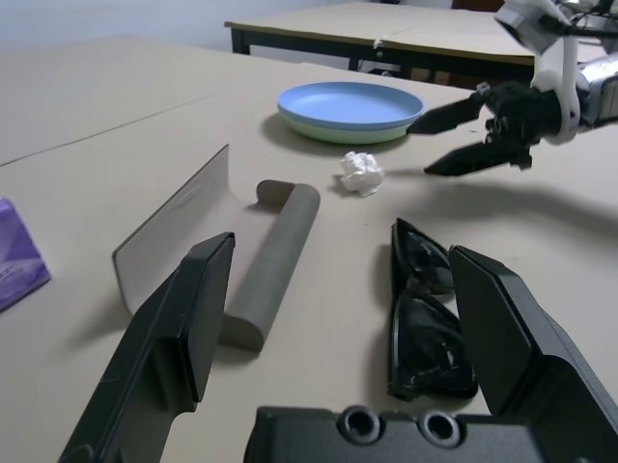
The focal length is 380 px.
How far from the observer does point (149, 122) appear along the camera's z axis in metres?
0.53

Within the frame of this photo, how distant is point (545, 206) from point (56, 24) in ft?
3.77

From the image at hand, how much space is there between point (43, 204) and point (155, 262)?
177mm

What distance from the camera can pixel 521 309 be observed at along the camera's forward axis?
0.09 metres

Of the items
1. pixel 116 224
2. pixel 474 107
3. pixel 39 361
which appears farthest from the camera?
pixel 474 107

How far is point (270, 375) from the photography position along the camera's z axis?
0.21m

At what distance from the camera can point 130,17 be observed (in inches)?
42.55

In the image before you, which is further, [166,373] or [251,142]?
[251,142]

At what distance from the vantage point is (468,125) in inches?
21.08

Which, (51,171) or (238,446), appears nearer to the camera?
(238,446)

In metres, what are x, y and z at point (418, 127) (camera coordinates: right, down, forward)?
(0.114, -0.110, 0.393)

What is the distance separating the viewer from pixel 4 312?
0.792ft

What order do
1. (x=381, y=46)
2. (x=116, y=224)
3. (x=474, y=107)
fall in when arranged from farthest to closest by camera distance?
(x=381, y=46), (x=474, y=107), (x=116, y=224)

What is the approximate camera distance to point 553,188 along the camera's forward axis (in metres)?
0.39

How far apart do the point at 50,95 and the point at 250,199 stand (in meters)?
0.47

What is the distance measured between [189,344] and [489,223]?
0.32 m

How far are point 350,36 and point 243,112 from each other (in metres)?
0.68

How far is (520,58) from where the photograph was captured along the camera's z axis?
35.99 inches

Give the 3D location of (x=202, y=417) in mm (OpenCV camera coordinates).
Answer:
(-54, 93, 192)

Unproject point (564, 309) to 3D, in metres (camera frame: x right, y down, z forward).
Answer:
(0.177, 0.052, 0.259)

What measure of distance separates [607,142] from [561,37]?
26.3 centimetres

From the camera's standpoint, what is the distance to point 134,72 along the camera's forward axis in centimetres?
73.0
